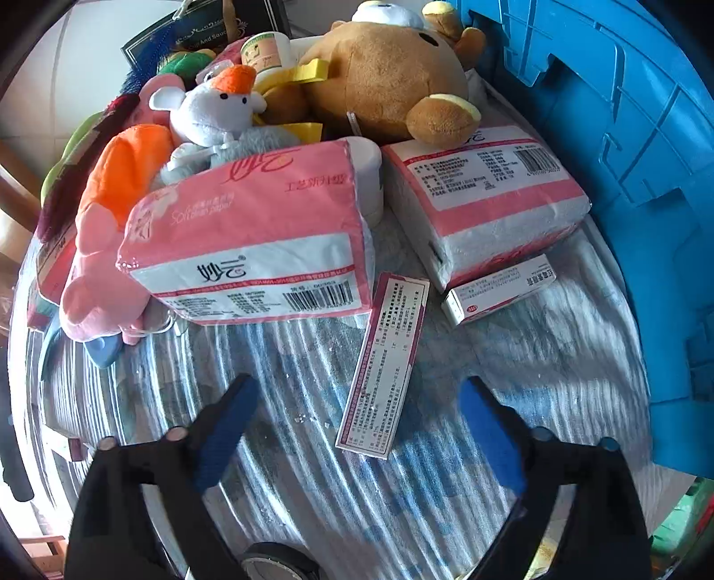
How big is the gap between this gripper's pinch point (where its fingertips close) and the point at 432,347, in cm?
7.9

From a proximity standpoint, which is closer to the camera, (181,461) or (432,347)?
(181,461)

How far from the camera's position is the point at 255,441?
6.44 inches

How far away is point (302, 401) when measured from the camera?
0.176 metres

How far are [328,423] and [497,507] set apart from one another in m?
0.149

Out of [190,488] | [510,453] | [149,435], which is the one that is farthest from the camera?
[149,435]

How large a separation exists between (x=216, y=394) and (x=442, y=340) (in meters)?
0.170

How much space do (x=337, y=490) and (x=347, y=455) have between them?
0.028 metres

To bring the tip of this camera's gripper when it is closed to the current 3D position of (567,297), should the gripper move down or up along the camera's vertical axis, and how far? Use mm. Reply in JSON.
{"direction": "up", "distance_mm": 40}

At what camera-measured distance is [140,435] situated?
0.153 metres

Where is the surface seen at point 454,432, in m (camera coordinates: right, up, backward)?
(0.068, -0.092, -0.169)

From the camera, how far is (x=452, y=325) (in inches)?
7.35

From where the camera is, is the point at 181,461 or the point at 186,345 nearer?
the point at 181,461

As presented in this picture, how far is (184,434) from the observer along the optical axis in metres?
0.063

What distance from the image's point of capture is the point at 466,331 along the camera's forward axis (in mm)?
191

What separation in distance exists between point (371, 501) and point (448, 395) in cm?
9.3

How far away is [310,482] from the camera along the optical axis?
6.12 inches

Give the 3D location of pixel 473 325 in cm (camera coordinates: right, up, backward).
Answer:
(8.6, -1.8, -19.1)

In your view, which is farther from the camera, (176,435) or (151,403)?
(151,403)

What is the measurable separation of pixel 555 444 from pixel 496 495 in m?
0.137

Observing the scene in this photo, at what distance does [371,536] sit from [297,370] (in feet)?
0.448

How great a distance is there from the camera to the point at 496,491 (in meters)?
0.149

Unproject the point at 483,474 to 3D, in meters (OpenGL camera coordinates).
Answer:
(0.091, -0.126, -0.156)

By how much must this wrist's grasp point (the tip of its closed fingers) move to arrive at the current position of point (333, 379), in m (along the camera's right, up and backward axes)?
(-0.018, -0.016, -0.052)

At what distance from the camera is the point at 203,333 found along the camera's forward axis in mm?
188

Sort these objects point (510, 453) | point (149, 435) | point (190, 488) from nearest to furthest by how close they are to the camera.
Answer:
point (190, 488), point (510, 453), point (149, 435)

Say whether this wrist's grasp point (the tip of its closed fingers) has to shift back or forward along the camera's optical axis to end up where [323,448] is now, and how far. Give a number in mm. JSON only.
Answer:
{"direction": "forward", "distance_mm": 36}
